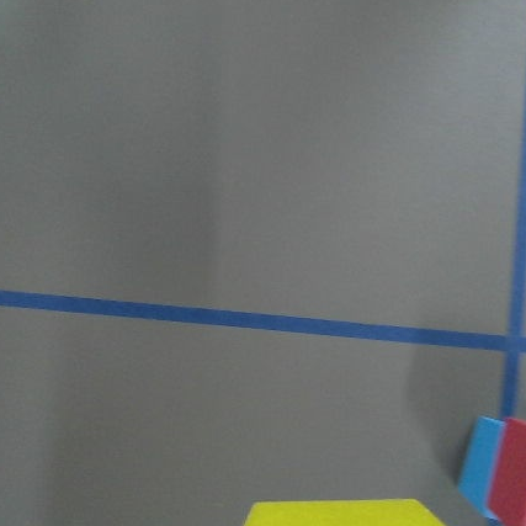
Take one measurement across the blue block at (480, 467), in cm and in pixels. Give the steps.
Actual span ≈ 5.4 cm
Opposite edges: (476, 508), (485, 417)
Span in the image = √((485 − 476)² + (508 − 417)²) = 91 px
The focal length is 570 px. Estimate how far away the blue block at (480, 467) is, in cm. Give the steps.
Depth = focal length × actual span ÷ span in the image = 570 × 5.4 ÷ 91 = 33.8 cm
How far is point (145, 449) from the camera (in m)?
0.362
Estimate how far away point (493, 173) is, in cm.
37.4
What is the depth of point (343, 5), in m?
0.380
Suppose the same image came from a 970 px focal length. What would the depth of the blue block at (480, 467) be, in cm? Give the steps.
Depth = focal length × actual span ÷ span in the image = 970 × 5.4 ÷ 91 = 57.6 cm
